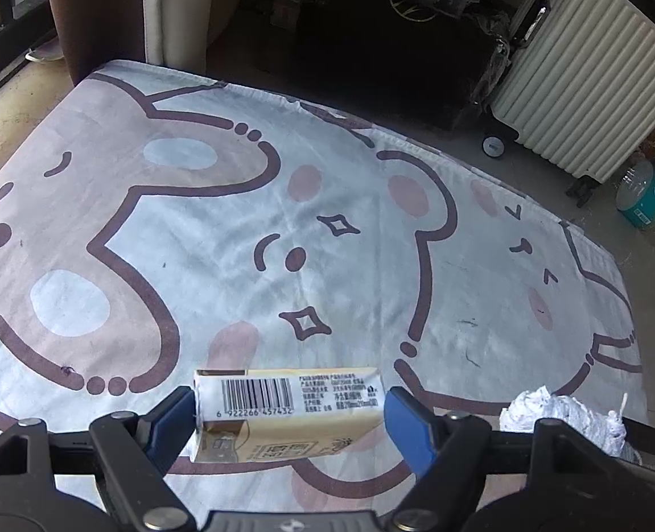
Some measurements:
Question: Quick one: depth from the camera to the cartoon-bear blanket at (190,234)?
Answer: 0.309 m.

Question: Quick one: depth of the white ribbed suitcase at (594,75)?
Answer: 0.661 m.

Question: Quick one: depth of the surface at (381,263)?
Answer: 0.352 m.

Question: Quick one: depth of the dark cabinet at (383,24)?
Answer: 0.637 m.

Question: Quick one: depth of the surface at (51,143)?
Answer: 0.323 m.

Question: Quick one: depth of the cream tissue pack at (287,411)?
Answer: 0.128 m.

